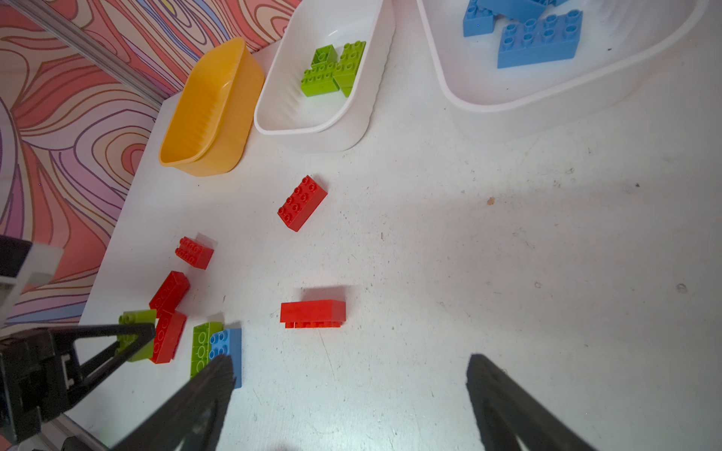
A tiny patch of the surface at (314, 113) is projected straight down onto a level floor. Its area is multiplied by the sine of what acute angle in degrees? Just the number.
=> 89
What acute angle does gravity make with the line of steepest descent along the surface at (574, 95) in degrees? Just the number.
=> 10
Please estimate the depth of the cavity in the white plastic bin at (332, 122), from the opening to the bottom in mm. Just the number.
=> 63
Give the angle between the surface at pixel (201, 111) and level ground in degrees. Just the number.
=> 82
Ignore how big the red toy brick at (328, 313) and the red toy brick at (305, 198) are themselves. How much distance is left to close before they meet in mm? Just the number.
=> 90
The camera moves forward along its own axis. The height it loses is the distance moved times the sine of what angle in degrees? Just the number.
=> 59
